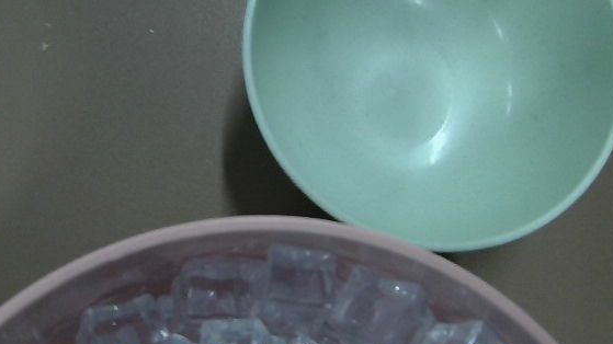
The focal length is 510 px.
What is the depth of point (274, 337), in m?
0.162
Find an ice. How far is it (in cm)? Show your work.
Position in the image: (378, 312)
Edge pixels: (341, 289), (416, 331)
Size in the image = √((416 - 341)² + (331 - 289)²) = 86 px
Actual size ≈ 2.6 cm
Depth = focal length × actual size / size in the image = 510 × 2.6 / 86 = 15.4 cm
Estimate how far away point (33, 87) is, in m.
0.220
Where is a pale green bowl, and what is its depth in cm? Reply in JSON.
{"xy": [432, 52], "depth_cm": 22.6}
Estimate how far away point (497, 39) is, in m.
0.215
